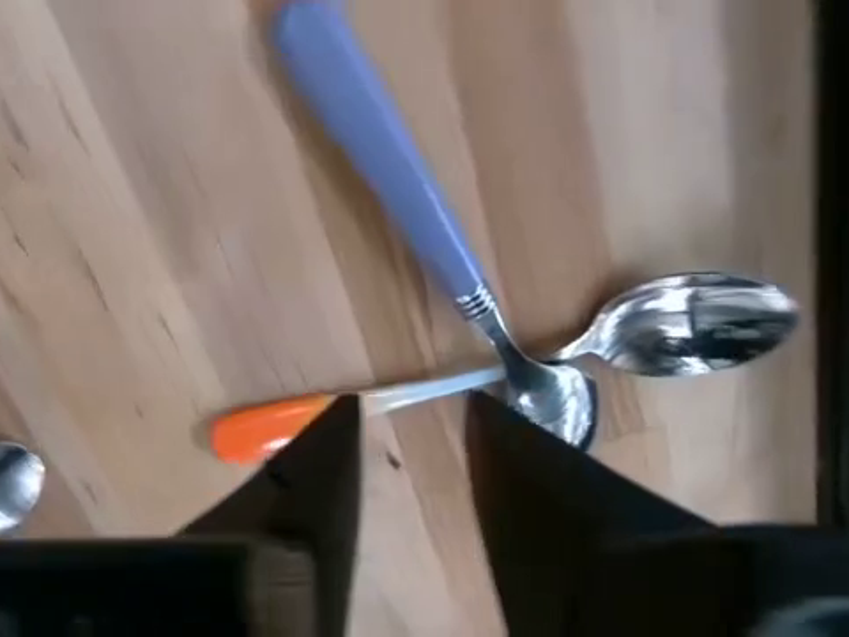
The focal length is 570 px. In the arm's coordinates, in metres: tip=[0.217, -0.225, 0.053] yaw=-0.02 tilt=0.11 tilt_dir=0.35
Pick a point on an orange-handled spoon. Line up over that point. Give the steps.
Orange-handled spoon: pixel (395, 393)
Going straight down, the gripper lands at: (375, 306)
Offset right in the picture ≈ 0.007 m
Offset up in the picture ≈ -0.031 m
Picture right, in the arm's axes = (cos(yaw), sin(yaw)) = (cos(-0.02), sin(-0.02)) = (1.000, -0.020)
Picture up, in the arm's axes = (-sin(yaw), cos(yaw)) = (0.020, 1.000)
Move = offset right × picture right + offset up × picture up = 0.007 × (1.000, -0.020) + (-0.031) × (0.020, 1.000) = (0.006, -0.031) m
Target = tip + move = (0.217, -0.225) + (0.006, -0.031) = (0.223, -0.256) m
Length of the move = √(0.006² + (-0.031)²) = 0.032 m
Lined up already (within 0.02 m)? 0.032 ≥ 0.02, so no
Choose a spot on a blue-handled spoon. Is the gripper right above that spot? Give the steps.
Blue-handled spoon: pixel (388, 160)
Going straight down, the gripper lands at: (375, 306)
Offset right in the picture ≈ 0.002 m
Offset up in the picture ≈ 0.043 m
Picture right, in the arm's axes = (cos(yaw), sin(yaw)) = (cos(-0.02), sin(-0.02)) = (1.000, -0.020)
Picture up, in the arm's axes = (-sin(yaw), cos(yaw)) = (0.020, 1.000)
Move = offset right × picture right + offset up × picture up = 0.002 × (1.000, -0.020) + 0.043 × (0.020, 1.000) = (0.003, 0.043) m
Target = tip + move = (0.217, -0.225) + (0.003, 0.043) = (0.220, -0.182) m
Length of the move = √(0.003² + 0.043²) = 0.043 m
Lined up (within 0.02 m)? 0.043 ≥ 0.02, so no
